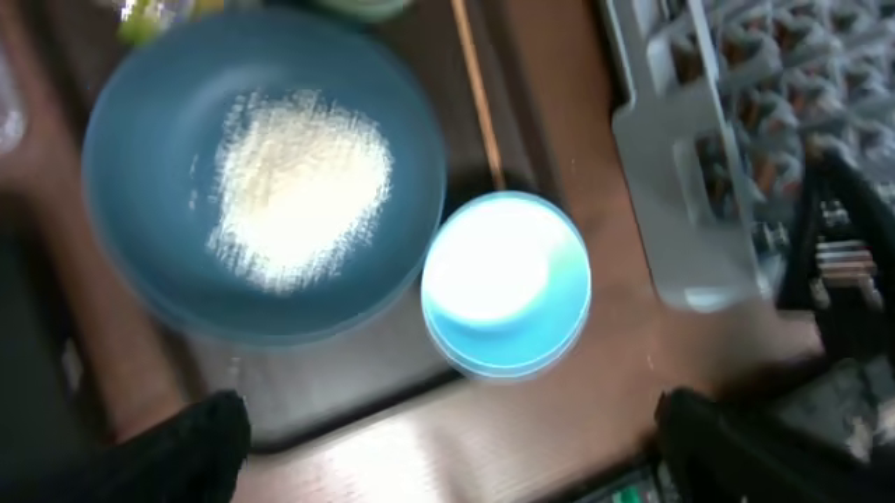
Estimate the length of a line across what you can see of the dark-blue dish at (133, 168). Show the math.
Actual span ≈ 20.8 cm
Opposite edges: (83, 176), (445, 176)
Span in pixels = 445 - 83 = 362 px
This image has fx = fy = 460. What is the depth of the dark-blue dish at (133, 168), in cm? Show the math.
Distance = focal length * actual span / span in pixels = 460 * 20.8 / 362 = 26.4 cm
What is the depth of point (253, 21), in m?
0.27
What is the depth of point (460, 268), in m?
0.34
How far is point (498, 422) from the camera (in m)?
0.36
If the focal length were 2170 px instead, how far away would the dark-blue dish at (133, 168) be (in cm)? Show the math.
Distance = focal length * actual span / span in pixels = 2170 * 20.8 / 362 = 124.7 cm
